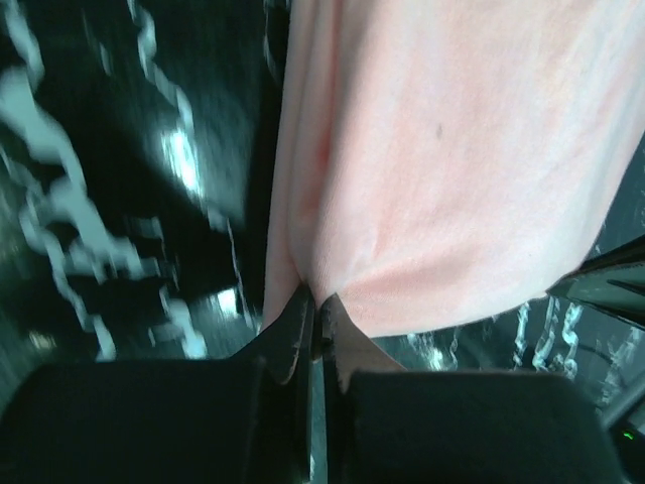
Q1. Current distance from fingertips to the cloth seen at (x=455, y=161)?
A1. The cloth seen at (x=455, y=161) is 7.6 centimetres away.

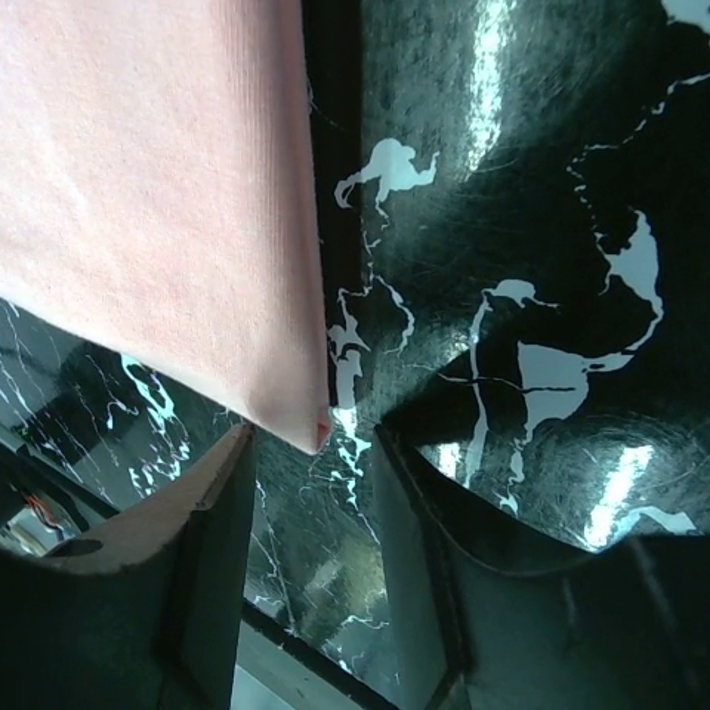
Q2. Current distance from fingertips to the shirt seen at (x=92, y=194)?
A2. The shirt seen at (x=92, y=194) is 7.7 centimetres away.

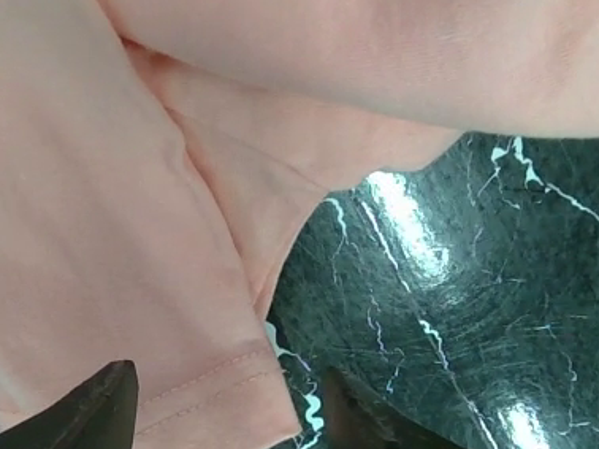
Q3. Current distance from fingertips to the sleeve hem seen at (x=205, y=414)?
A3. The sleeve hem seen at (x=205, y=414) is 2.6 centimetres away.

